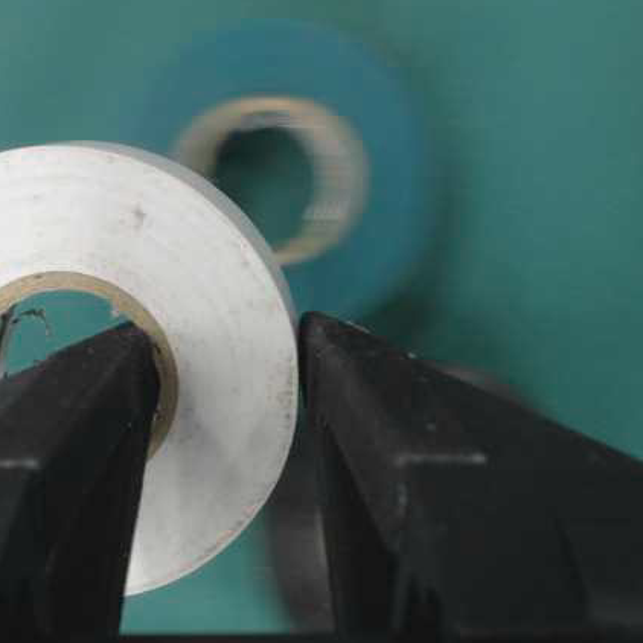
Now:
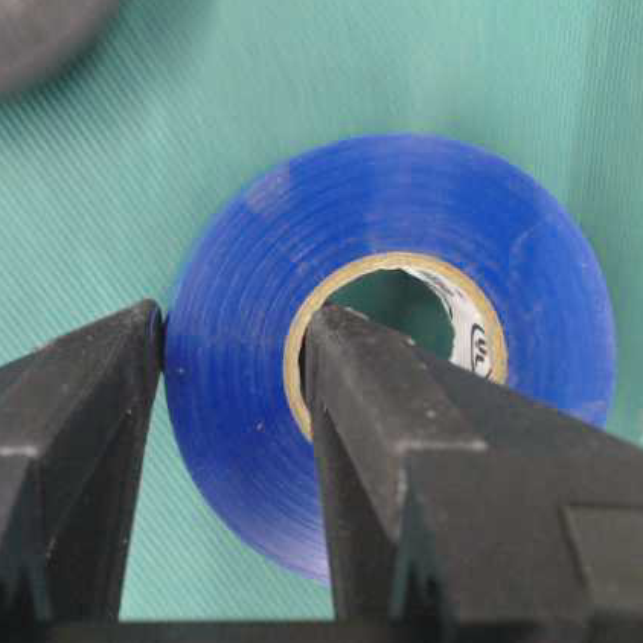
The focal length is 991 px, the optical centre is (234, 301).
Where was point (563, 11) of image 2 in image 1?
out of view
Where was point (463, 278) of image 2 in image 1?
out of view
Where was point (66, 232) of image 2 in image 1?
out of view
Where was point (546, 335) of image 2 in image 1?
out of view
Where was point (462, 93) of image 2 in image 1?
out of view
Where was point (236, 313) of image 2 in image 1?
out of view
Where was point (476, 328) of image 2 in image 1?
out of view
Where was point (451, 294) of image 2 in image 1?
out of view
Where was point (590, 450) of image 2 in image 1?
on the gripper
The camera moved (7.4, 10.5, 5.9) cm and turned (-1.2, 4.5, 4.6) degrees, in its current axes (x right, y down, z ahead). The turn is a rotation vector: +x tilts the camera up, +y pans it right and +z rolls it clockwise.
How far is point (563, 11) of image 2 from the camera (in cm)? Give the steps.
Same point in image 1: out of view, so can't triangulate
Depth ≈ 18.7 cm
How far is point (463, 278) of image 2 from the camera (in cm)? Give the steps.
Same point in image 1: out of view, so can't triangulate
Depth ≈ 16.2 cm
